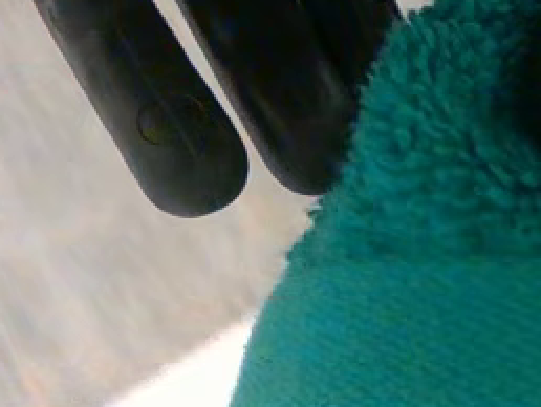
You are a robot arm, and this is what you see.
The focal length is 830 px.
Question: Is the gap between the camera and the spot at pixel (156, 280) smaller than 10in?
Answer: no

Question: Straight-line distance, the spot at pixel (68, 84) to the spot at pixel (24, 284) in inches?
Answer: 5.3in

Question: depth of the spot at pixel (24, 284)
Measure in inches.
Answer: 22.5in

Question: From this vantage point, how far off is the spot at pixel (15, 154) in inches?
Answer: 22.1in

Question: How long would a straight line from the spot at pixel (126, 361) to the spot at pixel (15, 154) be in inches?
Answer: 6.1in

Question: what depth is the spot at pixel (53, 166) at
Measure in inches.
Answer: 22.2in

